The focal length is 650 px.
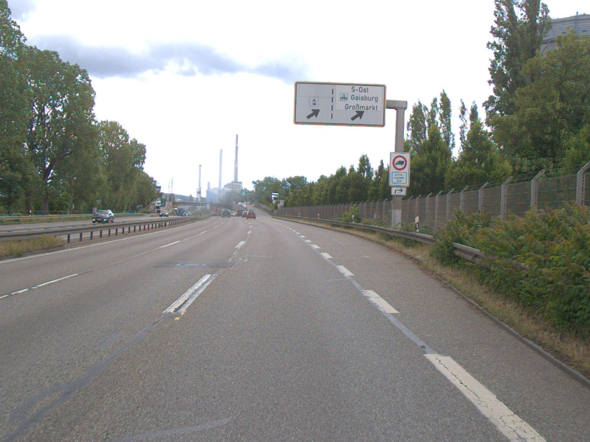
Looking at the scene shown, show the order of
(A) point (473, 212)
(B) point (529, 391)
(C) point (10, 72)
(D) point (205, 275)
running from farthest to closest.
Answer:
(C) point (10, 72)
(A) point (473, 212)
(D) point (205, 275)
(B) point (529, 391)

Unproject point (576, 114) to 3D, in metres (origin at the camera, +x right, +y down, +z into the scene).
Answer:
(20.88, -7.54, 47.64)

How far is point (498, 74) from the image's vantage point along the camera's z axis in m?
66.6

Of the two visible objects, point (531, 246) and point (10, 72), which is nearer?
point (531, 246)

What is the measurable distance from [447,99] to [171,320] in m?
67.4

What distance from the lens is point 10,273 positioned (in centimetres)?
1627

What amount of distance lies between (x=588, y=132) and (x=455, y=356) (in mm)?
21928

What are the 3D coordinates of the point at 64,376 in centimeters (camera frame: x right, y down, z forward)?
(-215, 138, 612)

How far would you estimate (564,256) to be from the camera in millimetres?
7930

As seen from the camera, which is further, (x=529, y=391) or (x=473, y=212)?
(x=473, y=212)

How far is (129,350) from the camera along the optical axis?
7.32 m

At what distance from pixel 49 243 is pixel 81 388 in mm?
20391

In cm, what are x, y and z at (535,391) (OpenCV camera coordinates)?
(209, 142, 562)

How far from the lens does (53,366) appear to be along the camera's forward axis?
6.45m

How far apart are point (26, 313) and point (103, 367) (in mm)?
4158

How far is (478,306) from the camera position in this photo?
10475mm

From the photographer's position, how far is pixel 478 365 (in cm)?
644

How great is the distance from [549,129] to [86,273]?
3898 centimetres

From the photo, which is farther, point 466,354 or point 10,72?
point 10,72

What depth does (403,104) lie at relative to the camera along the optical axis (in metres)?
31.9

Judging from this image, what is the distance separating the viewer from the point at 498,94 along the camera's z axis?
65375 millimetres

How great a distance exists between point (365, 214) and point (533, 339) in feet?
133

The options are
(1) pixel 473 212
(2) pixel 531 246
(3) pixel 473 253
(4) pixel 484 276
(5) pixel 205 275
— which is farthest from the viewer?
(1) pixel 473 212
